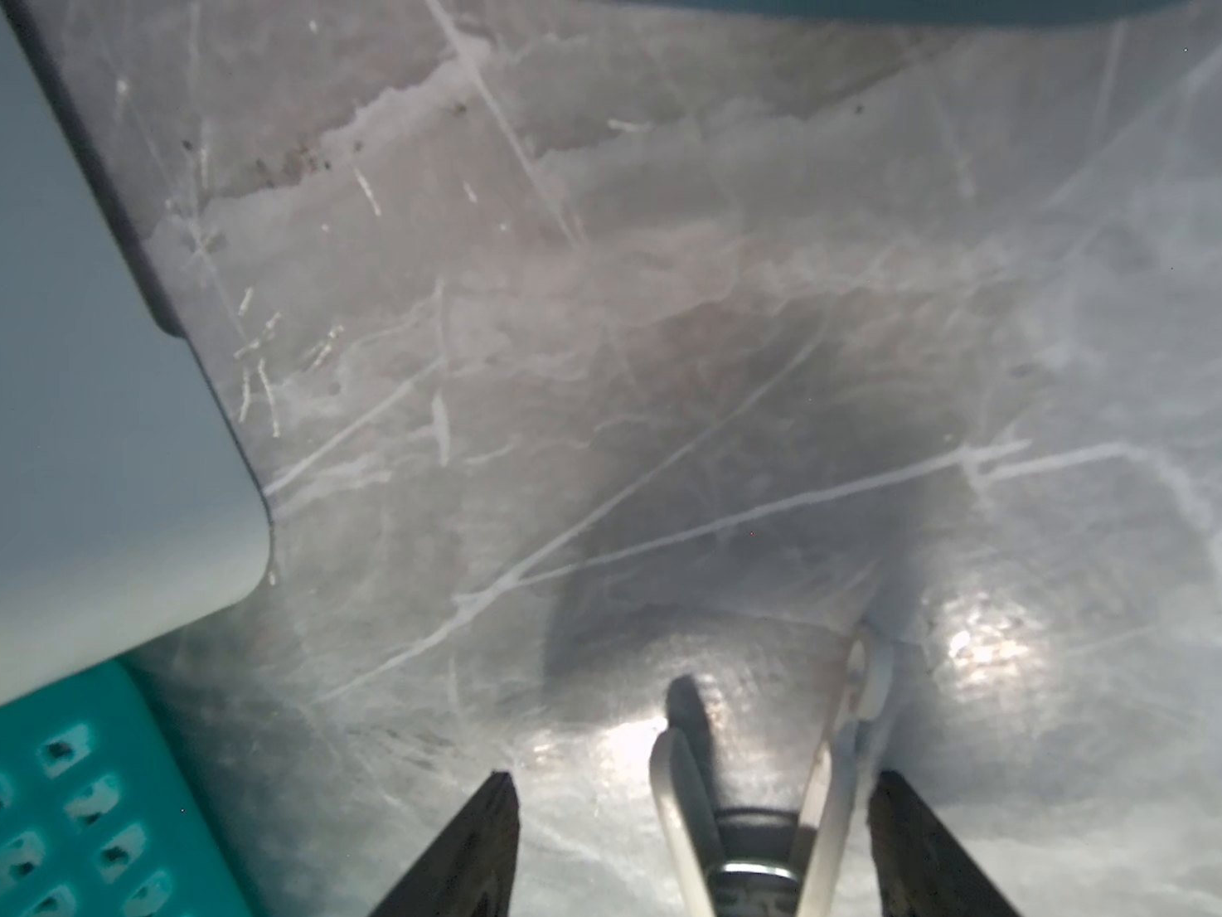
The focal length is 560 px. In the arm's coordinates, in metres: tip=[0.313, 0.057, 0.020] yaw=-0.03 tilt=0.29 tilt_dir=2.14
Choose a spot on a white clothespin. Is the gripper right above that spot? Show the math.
White clothespin: at (763, 827)
Going straight down, the gripper lands at: (704, 770)
Gap right in the picture ≈ 0.011 m
Gap up in the picture ≈ -0.013 m
Picture right, in the arm's axes = (cos(yaw), sin(yaw)) = (cos(-0.03), sin(-0.03)) = (1.000, -0.030)
Picture up, in the arm's axes = (-sin(yaw), cos(yaw)) = (0.030, 1.000)
Move = gap right * picture right + gap up * picture up = 0.011 * (1.000, -0.030) + (-0.013) * (0.030, 1.000) = (0.011, -0.013) m
Target = tip + move = (0.313, 0.057) + (0.011, -0.013) = (0.324, 0.044) m
Length of the move = sqrt(0.011^2 + (-0.013)^2) = 0.017 m
Lined up (within 0.02 m)? 0.017 < 0.02, so yes
